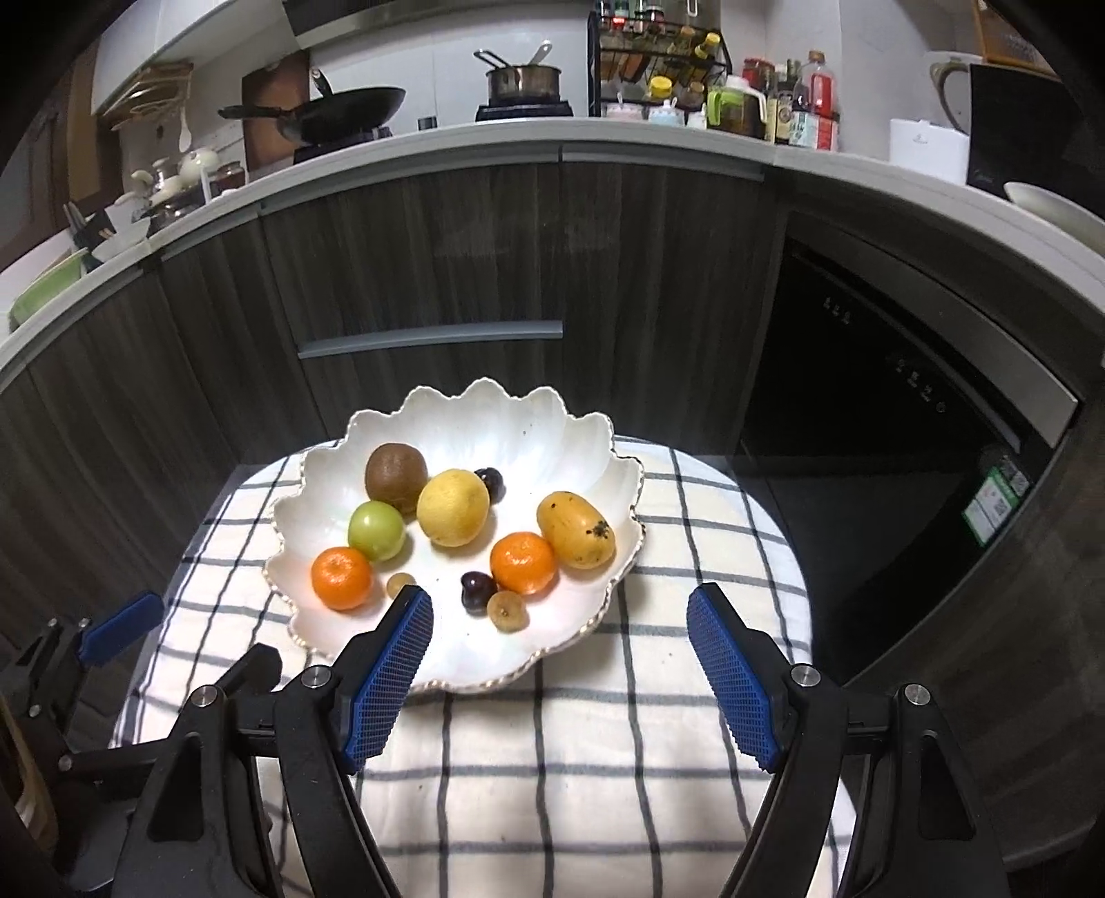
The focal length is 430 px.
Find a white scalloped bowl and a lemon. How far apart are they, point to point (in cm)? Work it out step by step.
White scalloped bowl: at (543, 450), depth ≈ 38.2 cm
Lemon: at (454, 503), depth ≈ 30.0 cm
Difference across the image ≈ 7.4 cm
Depth difference = 38.2 − 30.0 = 8.2 cm
Distance = √(difference across the image² + depth difference²) = √(7.4² + 8.2²) = 11.0 cm
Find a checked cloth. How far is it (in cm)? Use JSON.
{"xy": [600, 778], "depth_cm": 20.9}
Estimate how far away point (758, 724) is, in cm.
6.5
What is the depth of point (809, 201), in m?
0.48
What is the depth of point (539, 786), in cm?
20.6
